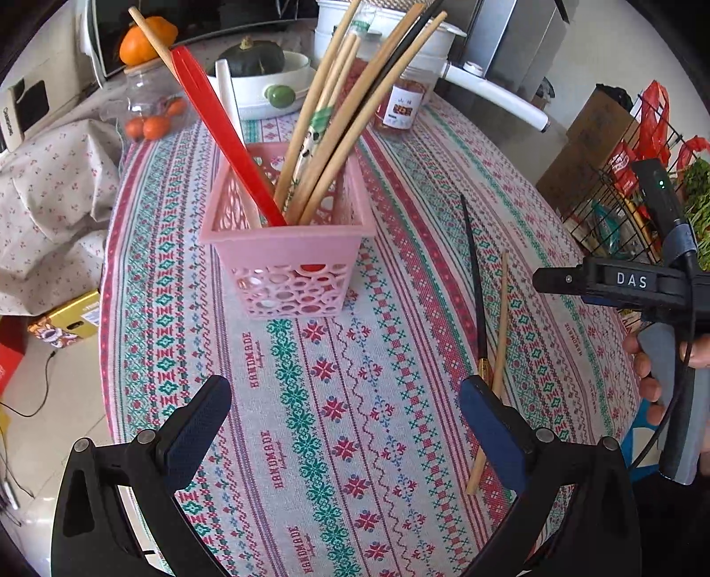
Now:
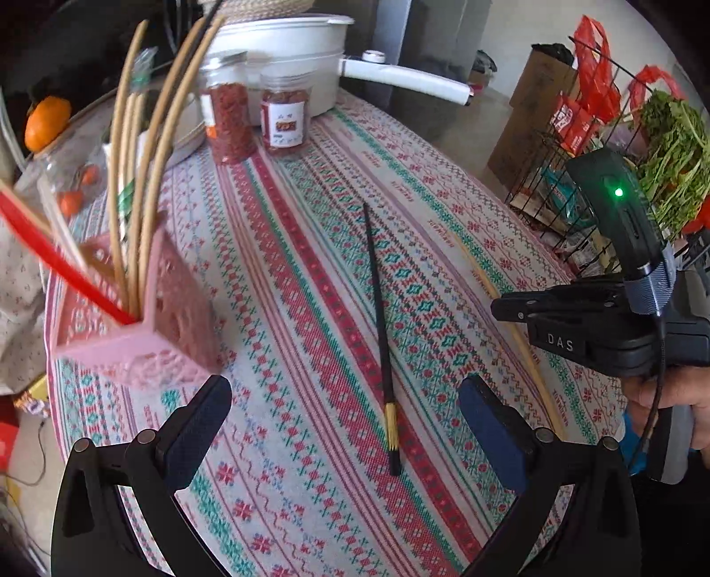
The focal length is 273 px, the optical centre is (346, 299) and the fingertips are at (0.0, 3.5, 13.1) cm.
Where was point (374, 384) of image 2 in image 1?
[471, 341]
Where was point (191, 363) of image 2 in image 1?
[342, 287]
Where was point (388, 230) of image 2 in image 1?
[480, 221]
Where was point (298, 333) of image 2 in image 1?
[414, 287]
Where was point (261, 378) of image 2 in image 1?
[381, 319]
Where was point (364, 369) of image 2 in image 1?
[464, 327]
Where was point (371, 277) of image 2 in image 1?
[469, 255]
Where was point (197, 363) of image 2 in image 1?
[346, 289]
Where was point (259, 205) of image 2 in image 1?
[372, 172]
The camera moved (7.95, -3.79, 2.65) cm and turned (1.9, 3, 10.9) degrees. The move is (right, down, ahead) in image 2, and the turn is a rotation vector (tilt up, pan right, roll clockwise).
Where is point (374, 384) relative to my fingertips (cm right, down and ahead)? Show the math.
Match in image 1: (471, 341)
Lens distortion: too large to triangulate
Depth: about 18.8 cm
Right of the camera: about 2.0 cm
Down from the camera: about 6.1 cm
From the fingertips = (right, down, depth) - fingertips = (2.0, 6.1, 18.8) - (0.0, 3.5, 13.1) = (2.0, 2.6, 5.7) cm
Would the fingertips close on that exact spot? no
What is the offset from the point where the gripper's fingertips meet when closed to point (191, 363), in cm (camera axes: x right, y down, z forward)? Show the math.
Match in image 1: (342, 287)
Lens distortion: too large to triangulate
Depth: about 13.8 cm
Right of the camera: about -9.1 cm
Down from the camera: about 3.7 cm
From the fingertips = (right, down, depth) - fingertips = (-9.1, 3.7, 13.8) - (0.0, 3.5, 13.1) = (-9.1, 0.2, 0.7) cm
Would the fingertips close on that exact spot? no
